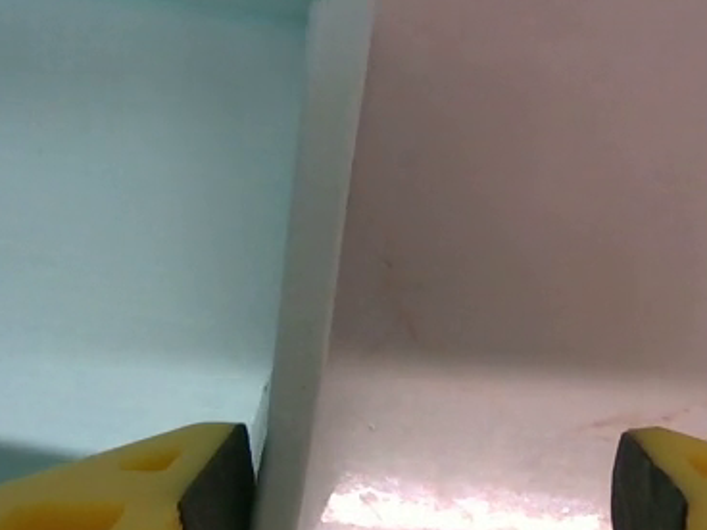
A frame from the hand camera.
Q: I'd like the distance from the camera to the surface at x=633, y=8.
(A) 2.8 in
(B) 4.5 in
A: (B) 4.5 in
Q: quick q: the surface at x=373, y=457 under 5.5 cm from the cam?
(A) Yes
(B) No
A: (B) No
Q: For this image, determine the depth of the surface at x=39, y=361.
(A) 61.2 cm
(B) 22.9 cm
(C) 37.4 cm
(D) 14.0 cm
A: (D) 14.0 cm
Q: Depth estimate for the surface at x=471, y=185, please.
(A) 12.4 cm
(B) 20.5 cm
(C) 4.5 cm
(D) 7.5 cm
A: (A) 12.4 cm
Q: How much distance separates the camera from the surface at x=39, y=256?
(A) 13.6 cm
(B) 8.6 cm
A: (A) 13.6 cm
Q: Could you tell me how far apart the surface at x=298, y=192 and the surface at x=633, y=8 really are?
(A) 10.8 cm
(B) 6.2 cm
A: (B) 6.2 cm
